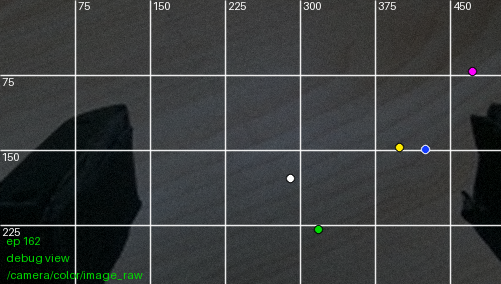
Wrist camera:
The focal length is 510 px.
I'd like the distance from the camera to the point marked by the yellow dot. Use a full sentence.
The estimated depth of the point marked by the yellow dot from the camera is 214 mm.

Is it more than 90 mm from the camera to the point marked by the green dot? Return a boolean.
true

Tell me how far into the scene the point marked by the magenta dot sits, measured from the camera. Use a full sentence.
The distance between the lens and the point marked by the magenta dot is 238 mm.

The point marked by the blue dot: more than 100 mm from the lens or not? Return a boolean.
true

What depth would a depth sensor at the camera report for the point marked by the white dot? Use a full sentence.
From where the picture was taken, the point marked by the white dot is about 205 mm away.

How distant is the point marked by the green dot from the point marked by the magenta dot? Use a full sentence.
Going straight from the point marked by the magenta dot to the point marked by the green dot covers 113 mm.

